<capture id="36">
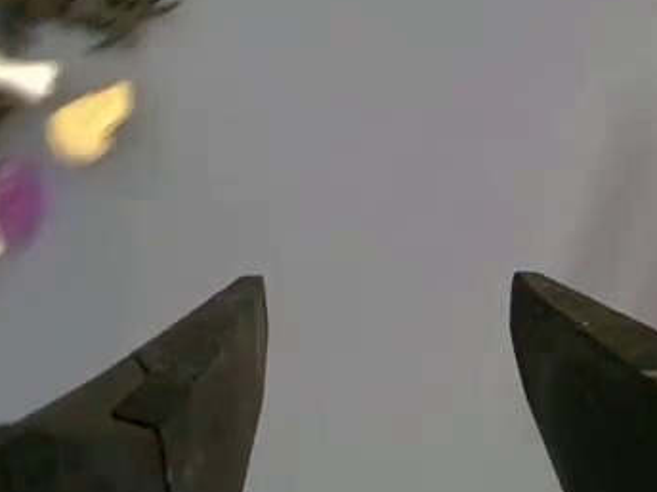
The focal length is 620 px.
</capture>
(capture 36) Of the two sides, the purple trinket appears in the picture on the left.
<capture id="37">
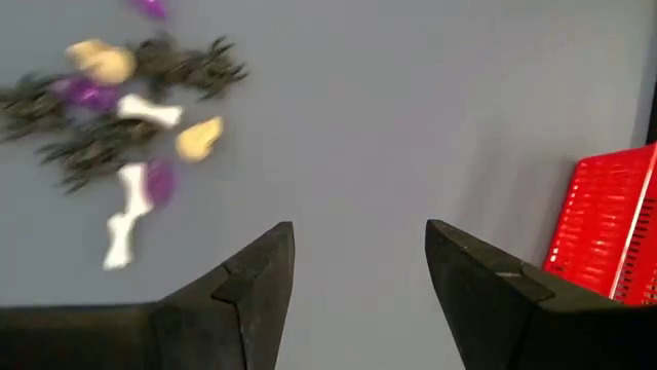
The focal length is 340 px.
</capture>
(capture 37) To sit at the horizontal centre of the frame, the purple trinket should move right.
